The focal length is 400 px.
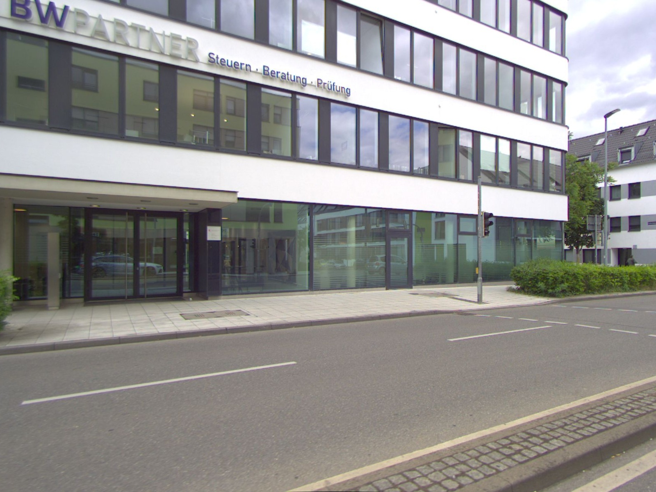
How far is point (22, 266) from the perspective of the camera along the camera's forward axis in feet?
42.2

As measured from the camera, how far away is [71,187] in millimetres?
9653

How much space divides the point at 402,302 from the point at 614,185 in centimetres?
3362

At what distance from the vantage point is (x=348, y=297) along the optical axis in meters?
14.3

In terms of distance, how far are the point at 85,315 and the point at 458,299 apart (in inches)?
455

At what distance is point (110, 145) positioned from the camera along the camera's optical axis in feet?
37.9

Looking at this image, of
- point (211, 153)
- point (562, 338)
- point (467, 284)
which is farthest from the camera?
point (467, 284)

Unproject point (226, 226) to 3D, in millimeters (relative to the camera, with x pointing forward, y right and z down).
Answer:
(35887, -8929, -1620)

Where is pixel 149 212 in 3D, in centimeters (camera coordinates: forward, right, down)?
(1343, -586, -104)

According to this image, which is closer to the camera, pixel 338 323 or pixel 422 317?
pixel 338 323

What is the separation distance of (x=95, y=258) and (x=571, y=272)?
17358 millimetres

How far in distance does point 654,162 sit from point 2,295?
42574 millimetres

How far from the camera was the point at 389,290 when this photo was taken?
1607 centimetres

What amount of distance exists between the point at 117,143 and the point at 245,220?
82.5ft

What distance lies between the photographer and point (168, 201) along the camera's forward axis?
1071 cm

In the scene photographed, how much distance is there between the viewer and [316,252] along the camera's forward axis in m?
14.8

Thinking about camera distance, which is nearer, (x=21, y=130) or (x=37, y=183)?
(x=37, y=183)

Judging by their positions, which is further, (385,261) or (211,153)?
(385,261)

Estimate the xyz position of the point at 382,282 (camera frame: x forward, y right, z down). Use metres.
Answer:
(16.43, 2.24, 1.45)

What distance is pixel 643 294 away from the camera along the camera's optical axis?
55.0ft

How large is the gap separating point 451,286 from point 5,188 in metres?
15.9

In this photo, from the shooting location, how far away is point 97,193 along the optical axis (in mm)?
9914

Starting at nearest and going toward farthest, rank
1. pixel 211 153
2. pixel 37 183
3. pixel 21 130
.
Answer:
pixel 37 183, pixel 21 130, pixel 211 153
